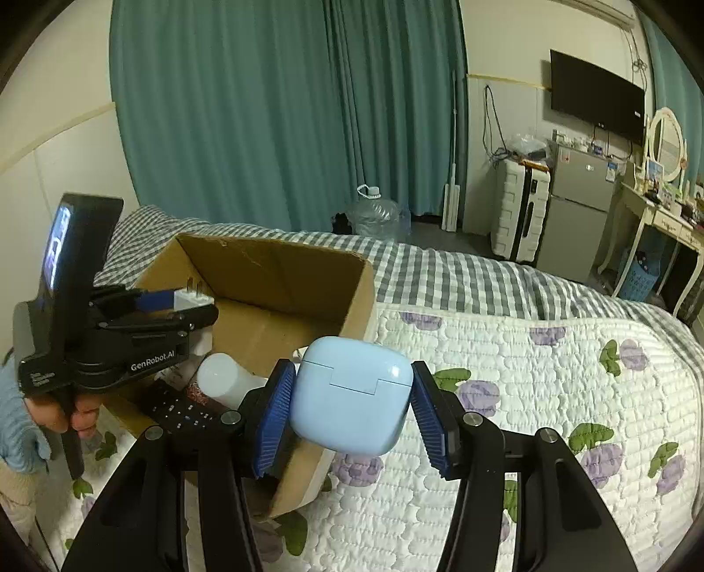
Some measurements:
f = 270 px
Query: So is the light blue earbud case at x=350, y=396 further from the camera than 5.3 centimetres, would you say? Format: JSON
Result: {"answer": true}
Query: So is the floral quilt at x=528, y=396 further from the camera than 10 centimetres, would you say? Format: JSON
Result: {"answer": true}
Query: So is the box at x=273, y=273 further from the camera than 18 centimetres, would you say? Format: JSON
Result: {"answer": true}
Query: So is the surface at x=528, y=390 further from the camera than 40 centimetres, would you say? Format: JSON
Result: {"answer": false}
